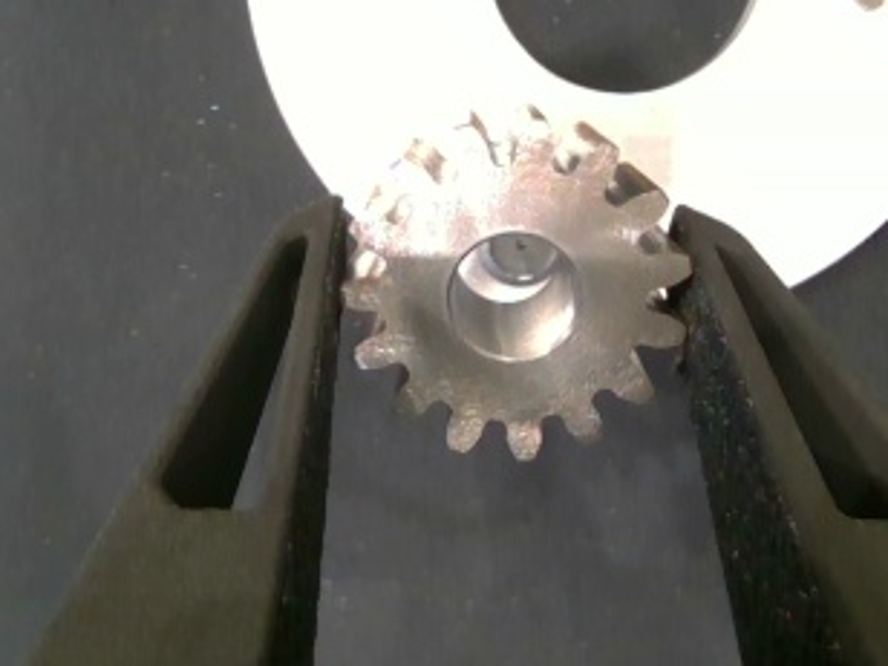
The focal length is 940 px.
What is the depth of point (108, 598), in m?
0.070
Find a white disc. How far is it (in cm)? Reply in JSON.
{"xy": [794, 142], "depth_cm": 17.0}
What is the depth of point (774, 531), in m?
0.082
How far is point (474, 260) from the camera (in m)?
0.120
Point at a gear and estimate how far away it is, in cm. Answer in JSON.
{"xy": [520, 260], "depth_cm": 11.8}
